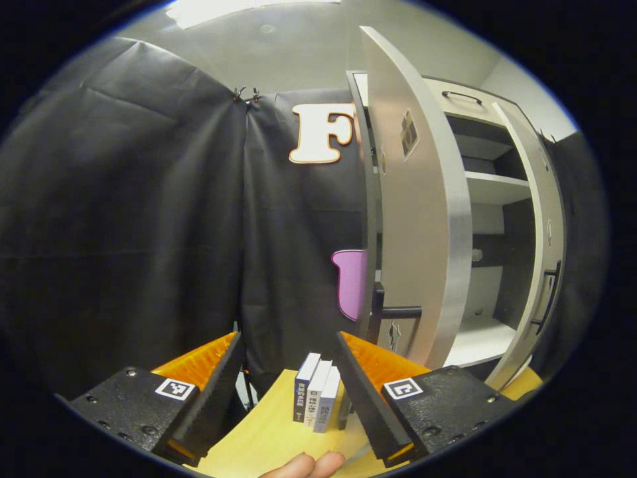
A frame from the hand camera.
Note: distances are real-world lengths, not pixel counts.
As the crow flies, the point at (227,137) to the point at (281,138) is 206 mm.
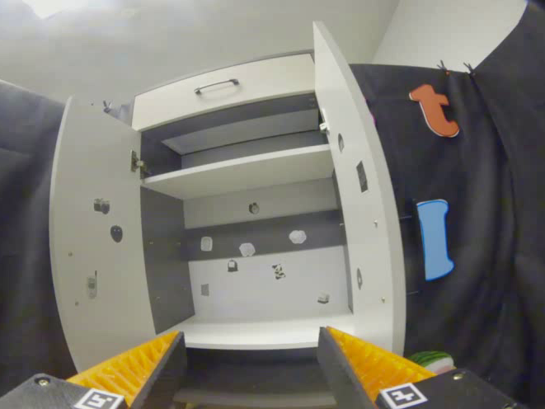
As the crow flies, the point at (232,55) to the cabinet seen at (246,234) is 1953 mm.
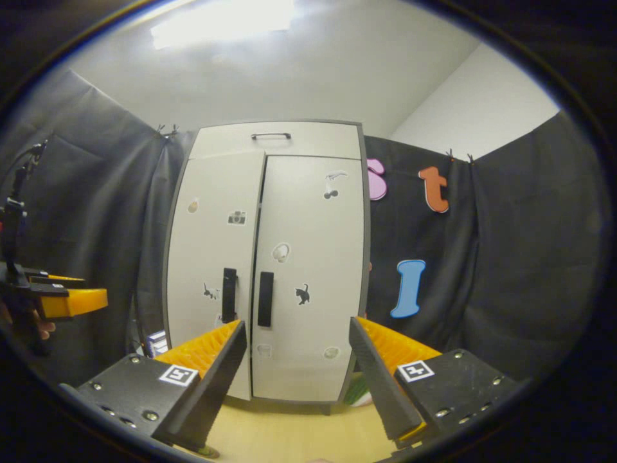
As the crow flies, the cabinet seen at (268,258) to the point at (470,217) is 1066 mm.
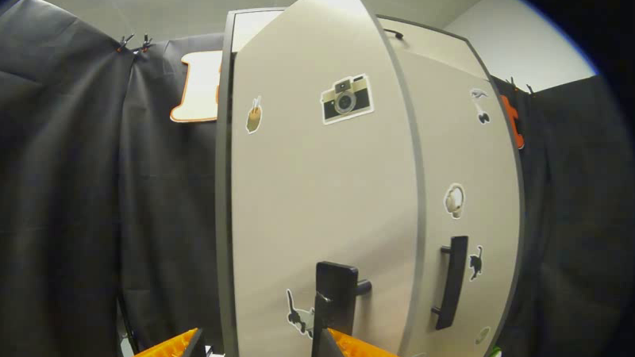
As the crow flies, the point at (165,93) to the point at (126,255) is 585 mm.
